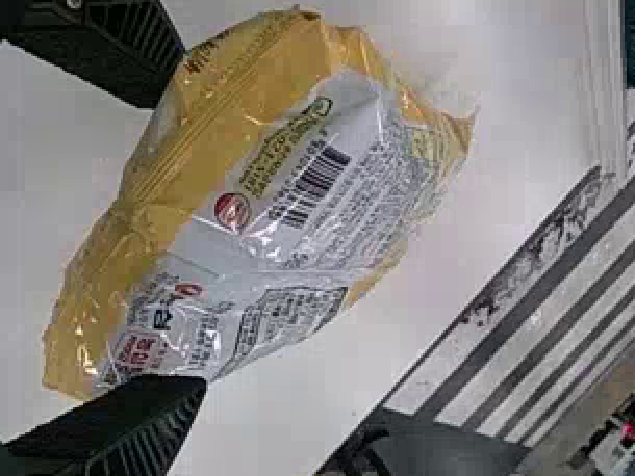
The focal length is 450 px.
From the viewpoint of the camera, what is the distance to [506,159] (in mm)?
423

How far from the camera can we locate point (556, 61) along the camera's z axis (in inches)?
14.85

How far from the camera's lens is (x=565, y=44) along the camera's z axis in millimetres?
369

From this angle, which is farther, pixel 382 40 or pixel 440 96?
pixel 440 96

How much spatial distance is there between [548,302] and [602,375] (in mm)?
3448

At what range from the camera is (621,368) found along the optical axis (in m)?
5.527

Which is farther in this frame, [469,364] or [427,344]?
[469,364]

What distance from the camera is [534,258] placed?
235.9 cm

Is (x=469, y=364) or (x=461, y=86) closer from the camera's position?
(x=461, y=86)

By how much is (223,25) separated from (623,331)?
18.422ft

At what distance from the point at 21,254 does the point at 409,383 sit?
236.8 centimetres

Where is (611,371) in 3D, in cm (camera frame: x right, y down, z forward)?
(378.1, 172.6, 538.3)

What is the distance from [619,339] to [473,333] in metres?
3.404

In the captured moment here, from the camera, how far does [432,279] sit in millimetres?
476

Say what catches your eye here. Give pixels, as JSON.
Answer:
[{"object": "yellow snack bag", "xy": [225, 242]}]

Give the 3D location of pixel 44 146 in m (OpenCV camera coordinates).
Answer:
(-0.130, -0.044, 0.235)

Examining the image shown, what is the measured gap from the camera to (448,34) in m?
0.309

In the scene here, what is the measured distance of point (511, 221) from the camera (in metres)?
0.491
